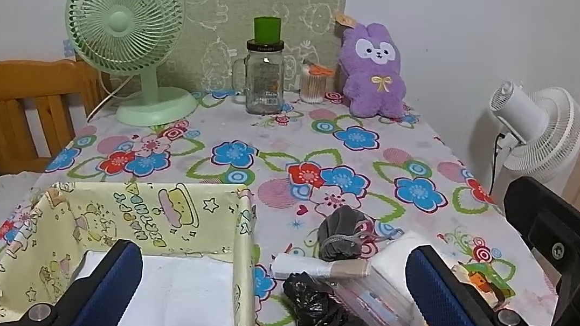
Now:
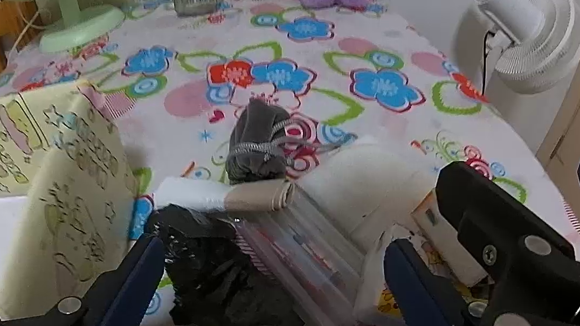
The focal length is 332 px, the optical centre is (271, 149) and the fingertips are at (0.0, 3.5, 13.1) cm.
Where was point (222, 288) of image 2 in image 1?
[335, 322]
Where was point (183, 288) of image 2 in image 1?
[306, 324]
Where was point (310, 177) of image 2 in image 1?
[375, 257]
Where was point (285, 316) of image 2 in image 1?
out of view
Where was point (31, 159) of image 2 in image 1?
[177, 231]
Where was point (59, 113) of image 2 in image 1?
[217, 204]
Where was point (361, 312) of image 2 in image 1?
out of view
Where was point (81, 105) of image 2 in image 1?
[249, 206]
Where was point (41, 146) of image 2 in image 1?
[191, 224]
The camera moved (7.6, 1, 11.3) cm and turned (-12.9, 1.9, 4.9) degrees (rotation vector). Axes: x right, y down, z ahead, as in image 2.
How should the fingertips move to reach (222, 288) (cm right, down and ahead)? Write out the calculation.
Same point in image 1: (335, 322)
Lens distortion: too large to triangulate
Estimated depth ≈ 15.2 cm
Right of the camera ≈ -2.4 cm
Down from the camera ≈ 6.8 cm
Offset = (right, down, depth) − fingertips = (-2.4, 6.8, 15.2) − (0.0, 3.5, 13.1) = (-2.4, 3.3, 2.1) cm
Between the fingers? no
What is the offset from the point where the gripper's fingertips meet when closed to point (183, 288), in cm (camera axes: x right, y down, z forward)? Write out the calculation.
Same point in image 1: (306, 324)
Lens distortion: too large to triangulate
Estimated depth ≈ 15.6 cm
Right of the camera ≈ -4.5 cm
Down from the camera ≈ 7.1 cm
Offset = (right, down, depth) − fingertips = (-4.5, 7.1, 15.6) − (0.0, 3.5, 13.1) = (-4.5, 3.6, 2.5) cm
Between the fingers? no
